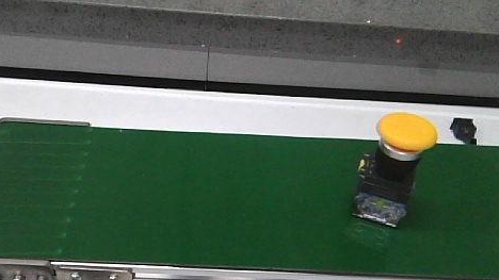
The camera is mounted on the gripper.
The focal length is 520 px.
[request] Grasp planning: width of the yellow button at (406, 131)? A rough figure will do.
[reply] about 4 centimetres
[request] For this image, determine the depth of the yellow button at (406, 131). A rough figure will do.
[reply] about 34 centimetres
